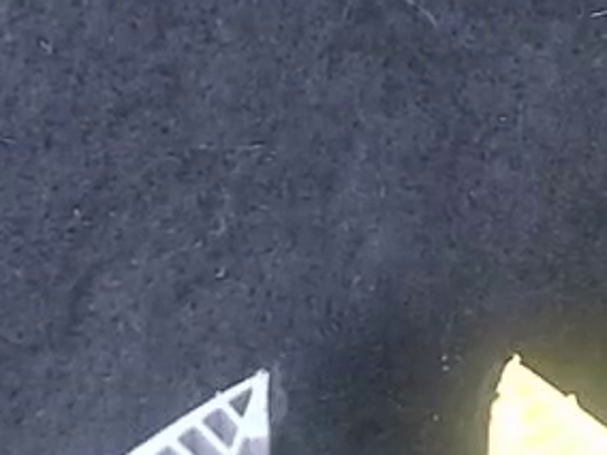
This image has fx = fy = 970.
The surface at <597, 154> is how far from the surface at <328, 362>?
Somewhere around 2.1 inches.

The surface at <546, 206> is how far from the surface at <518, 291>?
Somewhere around 0.6 inches.

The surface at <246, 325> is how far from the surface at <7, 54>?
Somewhere around 2.2 inches.

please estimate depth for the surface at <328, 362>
The surface at <328, 362> sits about 5.9 inches away.

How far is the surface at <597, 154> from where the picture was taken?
I'd say 6.0 inches.

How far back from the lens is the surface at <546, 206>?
Maybe 6.0 inches.

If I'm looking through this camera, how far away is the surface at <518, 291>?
It's 5.9 inches away.

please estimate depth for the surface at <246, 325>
I'd say 5.9 inches.

